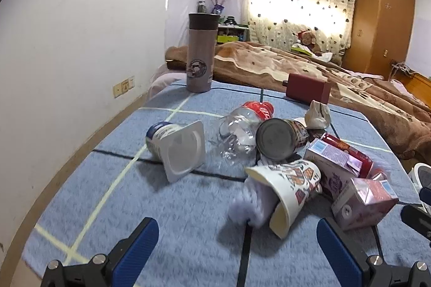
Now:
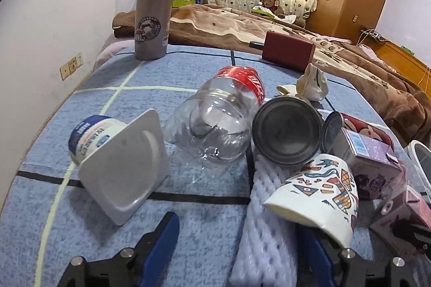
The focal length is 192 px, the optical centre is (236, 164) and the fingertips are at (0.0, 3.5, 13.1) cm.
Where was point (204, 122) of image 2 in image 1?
[227, 130]
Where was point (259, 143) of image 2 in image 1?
[260, 146]
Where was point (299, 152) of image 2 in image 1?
[282, 152]
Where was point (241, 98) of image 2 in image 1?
[252, 121]
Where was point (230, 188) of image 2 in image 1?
[240, 173]
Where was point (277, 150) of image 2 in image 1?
[269, 150]
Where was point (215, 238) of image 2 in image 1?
[225, 197]
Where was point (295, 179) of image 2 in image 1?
[272, 165]
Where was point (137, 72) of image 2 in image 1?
[188, 101]
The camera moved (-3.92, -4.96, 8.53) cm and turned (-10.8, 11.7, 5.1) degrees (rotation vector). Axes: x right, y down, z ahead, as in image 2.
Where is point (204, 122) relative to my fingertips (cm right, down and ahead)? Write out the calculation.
In image 1: (227, 130)
Lens distortion: small
With the camera's turn undone = (227, 130) rotated by (10.8, -11.7, -5.1) degrees = (180, 92)
Parallax in y = 92 - 122 = -30 px
Pixels from centre = 92 - 164 = -72 px
Depth = (focal length * move down - pixels from centre * move ahead) / parallax = (192 * (-4.96) - (-72) * 8.53) / (-30) = (-952.32 - (-614.16)) / (-30) = -338.16 / (-30) = 11.3 cm
Right of the camera: about -2.0 cm
Down from the camera: about -2.6 cm
From the fingertips = (right, down, depth) - fingertips = (-2.0, -2.6, 11.3) - (0.0, 3.5, 13.1) = (-2.0, -6.1, -1.8) cm
If I closed now, would that point be between the fingertips? no
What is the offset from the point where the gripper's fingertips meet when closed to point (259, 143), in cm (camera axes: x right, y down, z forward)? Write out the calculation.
In image 1: (260, 146)
Lens distortion: small
With the camera's turn undone = (260, 146) rotated by (10.8, -11.7, -5.1) degrees = (217, 108)
Parallax in x = 217 - 259 = -42 px
Pixels from centre = 217 - 236 = -19 px
Depth = (focal length * move right - pixels from centre * move ahead) / parallax = (192 * (-3.92) - (-19) * 8.53) / (-42) = (-752.64 - (-162.07)) / (-42) = -590.57 / (-42) = 14.1 cm
Right of the camera = (x - centre x) * depth / focal length = (259 - 236) * 14.1 / 192 = 1.7 cm
Down from the camera = (y - centre y) * depth / focal length = (143 - 164) * 14.1 / 192 = -1.5 cm
From the fingertips = (right, down, depth) - fingertips = (1.7, -1.5, 14.1) - (0.0, 3.5, 13.1) = (1.7, -5.0, 1.0) cm
If I closed now, would that point be between the fingertips? no
